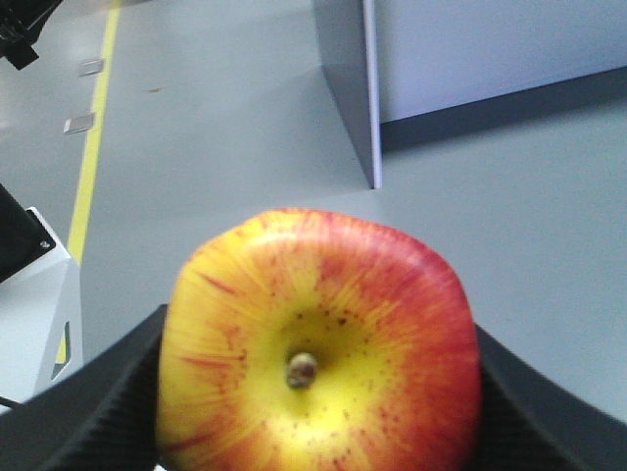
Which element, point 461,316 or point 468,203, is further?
point 468,203

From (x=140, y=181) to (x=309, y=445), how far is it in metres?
1.804

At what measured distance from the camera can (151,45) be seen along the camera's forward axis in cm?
241.4

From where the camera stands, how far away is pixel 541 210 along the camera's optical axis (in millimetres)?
1440

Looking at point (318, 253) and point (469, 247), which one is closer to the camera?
point (318, 253)

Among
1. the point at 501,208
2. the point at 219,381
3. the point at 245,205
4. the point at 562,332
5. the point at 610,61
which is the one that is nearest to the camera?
the point at 219,381

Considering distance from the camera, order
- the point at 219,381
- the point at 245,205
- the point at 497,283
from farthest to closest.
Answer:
the point at 245,205
the point at 497,283
the point at 219,381

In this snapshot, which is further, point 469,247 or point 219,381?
point 469,247

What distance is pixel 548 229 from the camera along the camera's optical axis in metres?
1.392

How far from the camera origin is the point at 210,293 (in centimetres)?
9.5

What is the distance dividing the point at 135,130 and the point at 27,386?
5.449 ft

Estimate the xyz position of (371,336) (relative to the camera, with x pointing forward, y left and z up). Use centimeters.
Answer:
(9.7, -1.1, -2.4)

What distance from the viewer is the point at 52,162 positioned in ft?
6.304

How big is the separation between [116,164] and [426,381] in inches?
76.42

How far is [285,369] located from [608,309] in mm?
1348

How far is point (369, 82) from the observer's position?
1.291 metres

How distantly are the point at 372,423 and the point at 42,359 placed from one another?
1.640ft

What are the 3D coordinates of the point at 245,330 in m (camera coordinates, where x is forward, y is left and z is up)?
(0.094, 0.014, -0.022)

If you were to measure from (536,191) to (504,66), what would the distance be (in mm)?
523

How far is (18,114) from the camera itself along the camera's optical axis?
2185 millimetres

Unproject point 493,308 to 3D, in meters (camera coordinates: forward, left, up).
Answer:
(1.254, -0.455, -0.233)

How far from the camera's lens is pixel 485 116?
1749mm

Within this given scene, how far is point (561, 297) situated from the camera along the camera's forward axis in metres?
1.249
